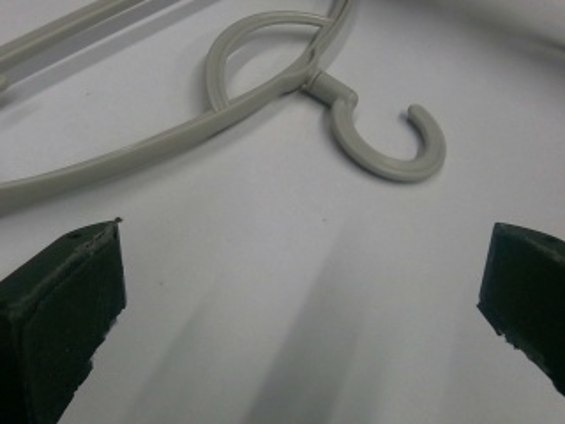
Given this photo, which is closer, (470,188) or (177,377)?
(177,377)

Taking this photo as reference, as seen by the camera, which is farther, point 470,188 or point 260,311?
point 470,188

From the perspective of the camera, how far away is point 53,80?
18.2 cm

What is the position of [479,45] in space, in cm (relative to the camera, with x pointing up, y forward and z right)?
(12.6, 29.3, 14.8)

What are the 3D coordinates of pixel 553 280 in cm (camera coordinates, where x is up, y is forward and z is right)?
(-1.3, 7.4, 5.1)

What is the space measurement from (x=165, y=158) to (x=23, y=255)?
2.65 inches

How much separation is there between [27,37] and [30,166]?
85 mm

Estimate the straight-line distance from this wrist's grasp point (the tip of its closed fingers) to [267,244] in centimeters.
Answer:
4.4

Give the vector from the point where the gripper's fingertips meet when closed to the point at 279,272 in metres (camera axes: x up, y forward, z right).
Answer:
(-0.017, 0.036, -0.007)

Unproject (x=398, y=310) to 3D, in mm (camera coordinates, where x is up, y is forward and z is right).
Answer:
(-38, 151, 45)

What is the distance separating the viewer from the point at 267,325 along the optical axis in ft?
0.44

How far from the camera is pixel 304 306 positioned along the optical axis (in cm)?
14.3

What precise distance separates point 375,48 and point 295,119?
0.10 meters

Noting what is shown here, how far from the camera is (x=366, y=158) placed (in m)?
0.19

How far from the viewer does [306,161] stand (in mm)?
186

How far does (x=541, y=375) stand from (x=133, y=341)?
15.0cm

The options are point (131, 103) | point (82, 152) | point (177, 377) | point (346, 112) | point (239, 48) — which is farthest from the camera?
point (239, 48)

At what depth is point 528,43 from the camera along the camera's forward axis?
0.31 metres

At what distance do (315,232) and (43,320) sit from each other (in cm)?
11.6

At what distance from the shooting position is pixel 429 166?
20.1cm

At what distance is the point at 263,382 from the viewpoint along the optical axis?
124 mm

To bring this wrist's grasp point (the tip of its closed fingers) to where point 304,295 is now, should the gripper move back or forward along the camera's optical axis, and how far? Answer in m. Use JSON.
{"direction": "forward", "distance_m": 0.032}

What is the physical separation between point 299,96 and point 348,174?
0.06 m

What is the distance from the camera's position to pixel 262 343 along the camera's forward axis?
0.430 feet

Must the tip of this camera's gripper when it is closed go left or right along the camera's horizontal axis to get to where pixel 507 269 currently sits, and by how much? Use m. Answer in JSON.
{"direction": "right", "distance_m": 0.042}

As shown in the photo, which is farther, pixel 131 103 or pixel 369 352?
pixel 131 103

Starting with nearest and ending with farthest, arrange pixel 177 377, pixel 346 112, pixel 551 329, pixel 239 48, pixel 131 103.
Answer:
pixel 551 329 < pixel 177 377 < pixel 131 103 < pixel 346 112 < pixel 239 48
